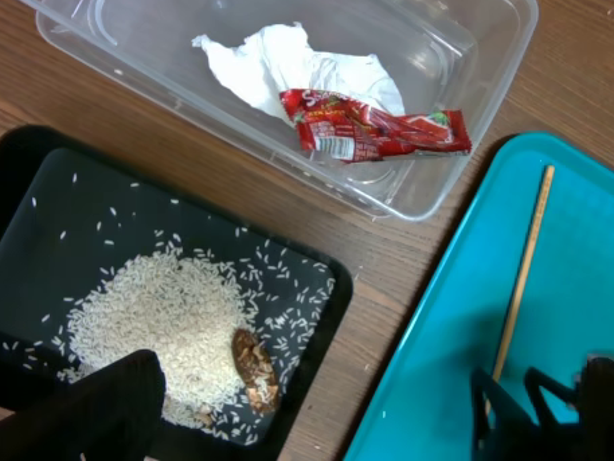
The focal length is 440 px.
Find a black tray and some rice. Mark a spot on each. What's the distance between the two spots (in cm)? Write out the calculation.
Black tray: at (15, 268), depth ~ 32.7 cm
Rice: at (167, 308), depth ~ 34.7 cm
Offset across the image ~ 11.2 cm
Depth offset = 34.7 - 32.7 = 2.0 cm
Distance = sqrt(offset across the image**2 + depth offset**2) = sqrt(11.2**2 + 2.0**2) = 11.4 cm
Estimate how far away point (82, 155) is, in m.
0.336
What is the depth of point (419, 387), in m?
0.389
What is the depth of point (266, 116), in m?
0.360
